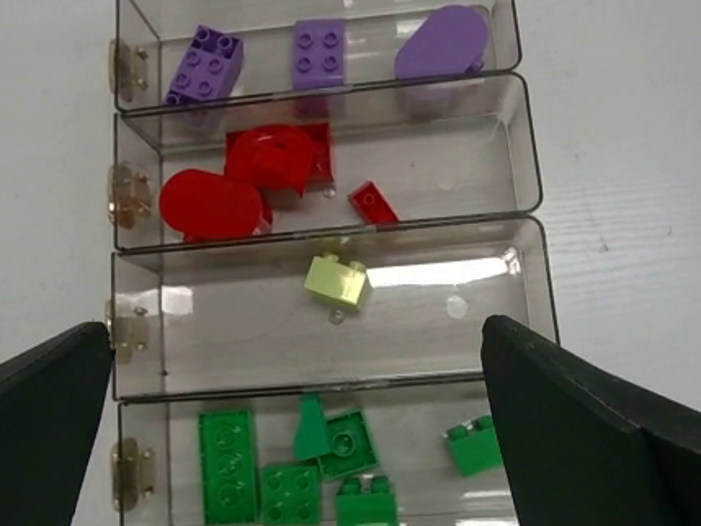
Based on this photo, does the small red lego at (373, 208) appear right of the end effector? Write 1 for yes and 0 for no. 1
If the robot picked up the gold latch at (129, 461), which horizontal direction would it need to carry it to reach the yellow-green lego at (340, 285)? right
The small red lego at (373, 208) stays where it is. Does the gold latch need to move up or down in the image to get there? up
